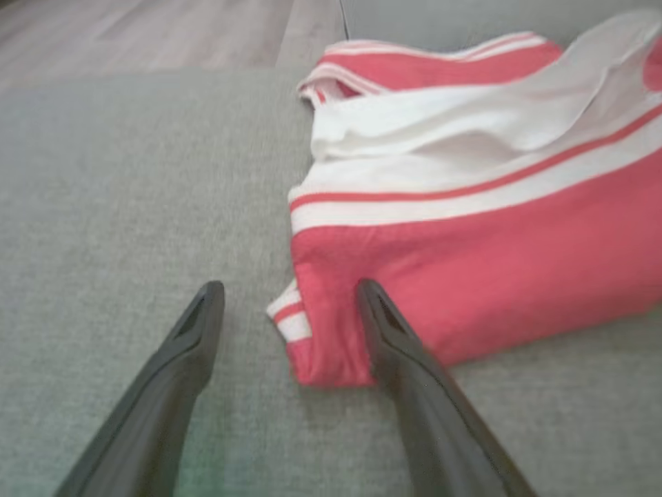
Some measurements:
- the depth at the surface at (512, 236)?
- 114 millimeters
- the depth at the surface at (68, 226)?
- 123 millimeters
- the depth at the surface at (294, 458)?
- 78 millimeters
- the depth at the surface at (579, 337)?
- 104 millimeters
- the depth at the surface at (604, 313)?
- 102 millimeters
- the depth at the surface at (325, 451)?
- 80 millimeters
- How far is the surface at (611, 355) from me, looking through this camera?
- 100 millimeters
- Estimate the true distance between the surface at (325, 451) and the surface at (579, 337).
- 81 millimeters
